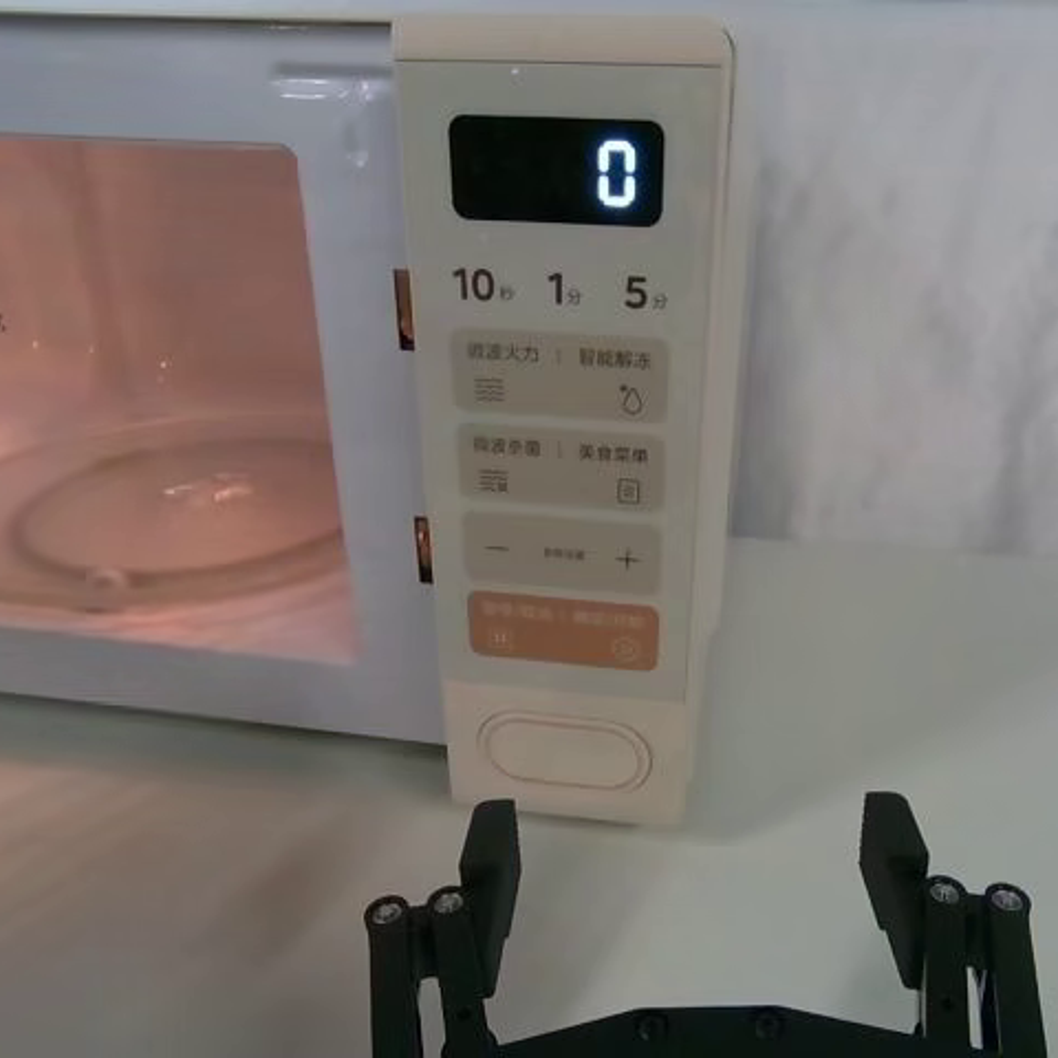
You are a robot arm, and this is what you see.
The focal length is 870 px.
The actual length of the button at <558, 750> is close to 58 mm.
From the lens, the button at <558, 750> is about 283 mm away.
